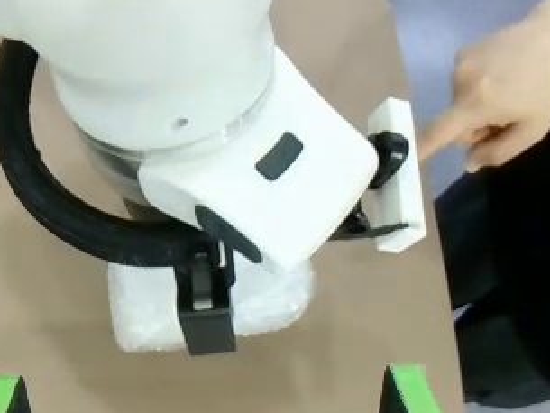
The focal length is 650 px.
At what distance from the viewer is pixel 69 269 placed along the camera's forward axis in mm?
507

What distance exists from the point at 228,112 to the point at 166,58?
41mm

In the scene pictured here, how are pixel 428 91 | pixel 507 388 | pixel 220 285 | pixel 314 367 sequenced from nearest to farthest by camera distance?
pixel 220 285
pixel 314 367
pixel 507 388
pixel 428 91

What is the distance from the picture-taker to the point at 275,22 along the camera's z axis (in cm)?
65.6

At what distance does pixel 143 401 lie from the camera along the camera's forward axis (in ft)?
1.585

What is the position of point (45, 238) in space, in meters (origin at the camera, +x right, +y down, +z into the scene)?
(-0.185, 0.027, 0.511)

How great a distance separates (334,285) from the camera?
562 millimetres

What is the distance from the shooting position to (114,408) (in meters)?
0.475

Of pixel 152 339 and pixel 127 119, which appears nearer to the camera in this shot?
pixel 127 119

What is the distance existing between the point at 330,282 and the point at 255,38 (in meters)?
0.370

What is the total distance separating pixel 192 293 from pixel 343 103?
35.6 cm

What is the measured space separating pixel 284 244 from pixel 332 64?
0.443 m

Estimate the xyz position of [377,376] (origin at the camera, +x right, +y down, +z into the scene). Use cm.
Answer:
(8.9, 14.2, 54.1)

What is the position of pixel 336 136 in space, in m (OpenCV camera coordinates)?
(0.024, -0.027, 0.256)

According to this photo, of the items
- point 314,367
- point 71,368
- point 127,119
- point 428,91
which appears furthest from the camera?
point 428,91

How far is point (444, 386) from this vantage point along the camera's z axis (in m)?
0.551

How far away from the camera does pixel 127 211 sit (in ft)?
1.765

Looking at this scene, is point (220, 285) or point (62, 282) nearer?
point (220, 285)

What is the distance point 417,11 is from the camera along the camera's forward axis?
199.0 cm

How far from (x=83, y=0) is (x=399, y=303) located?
0.455 m

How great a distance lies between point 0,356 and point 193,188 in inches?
12.30

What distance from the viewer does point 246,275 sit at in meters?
0.476

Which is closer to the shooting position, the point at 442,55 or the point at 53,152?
the point at 53,152
